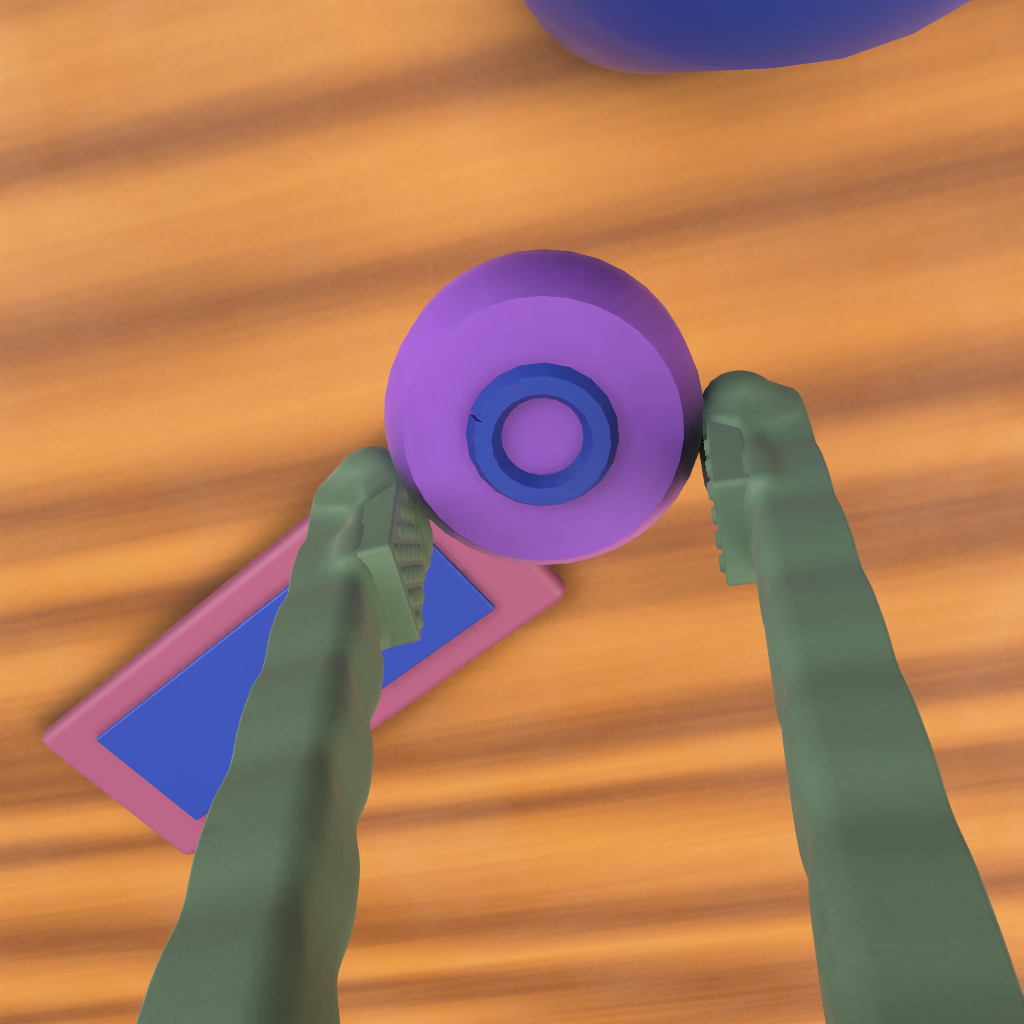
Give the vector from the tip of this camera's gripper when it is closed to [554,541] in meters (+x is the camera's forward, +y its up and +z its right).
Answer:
(-0.009, -0.012, -0.001)

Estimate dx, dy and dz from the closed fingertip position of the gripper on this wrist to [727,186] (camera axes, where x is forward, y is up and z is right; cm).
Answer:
(6.3, 7.7, 4.7)

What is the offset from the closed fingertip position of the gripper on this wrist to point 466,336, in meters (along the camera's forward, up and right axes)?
(-0.025, 0.022, -0.016)

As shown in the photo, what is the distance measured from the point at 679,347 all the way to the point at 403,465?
5.1 centimetres

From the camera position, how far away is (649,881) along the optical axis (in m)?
0.341

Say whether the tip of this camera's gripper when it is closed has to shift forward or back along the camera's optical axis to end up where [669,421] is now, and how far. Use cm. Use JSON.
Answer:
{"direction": "back", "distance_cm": 2.0}

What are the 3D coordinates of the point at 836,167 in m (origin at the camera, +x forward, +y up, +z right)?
(0.233, 0.087, 0.082)

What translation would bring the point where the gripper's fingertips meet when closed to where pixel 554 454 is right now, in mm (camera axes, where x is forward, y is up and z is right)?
(-17, 3, -2)

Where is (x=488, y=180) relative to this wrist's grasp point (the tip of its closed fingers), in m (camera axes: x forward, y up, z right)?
(0.065, 0.079, -0.015)

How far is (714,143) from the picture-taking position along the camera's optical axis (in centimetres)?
23.1

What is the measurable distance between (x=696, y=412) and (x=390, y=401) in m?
0.053

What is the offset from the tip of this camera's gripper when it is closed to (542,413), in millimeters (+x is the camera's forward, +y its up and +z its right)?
(-20, 10, -4)

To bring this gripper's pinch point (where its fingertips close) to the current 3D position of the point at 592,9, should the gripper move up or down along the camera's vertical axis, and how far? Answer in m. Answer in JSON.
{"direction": "up", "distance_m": 0.042}

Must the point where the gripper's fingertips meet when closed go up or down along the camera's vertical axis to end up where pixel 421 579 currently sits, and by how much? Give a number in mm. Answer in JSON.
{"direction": "down", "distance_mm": 19}

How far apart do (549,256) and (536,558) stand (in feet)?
0.173

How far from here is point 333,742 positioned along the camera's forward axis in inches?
4.09

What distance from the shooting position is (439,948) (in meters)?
0.361

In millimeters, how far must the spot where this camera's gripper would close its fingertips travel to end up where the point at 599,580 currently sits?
119

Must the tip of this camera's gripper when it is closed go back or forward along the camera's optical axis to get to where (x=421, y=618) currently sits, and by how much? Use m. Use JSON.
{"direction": "back", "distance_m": 0.024}

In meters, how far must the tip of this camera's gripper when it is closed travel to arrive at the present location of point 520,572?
0.107
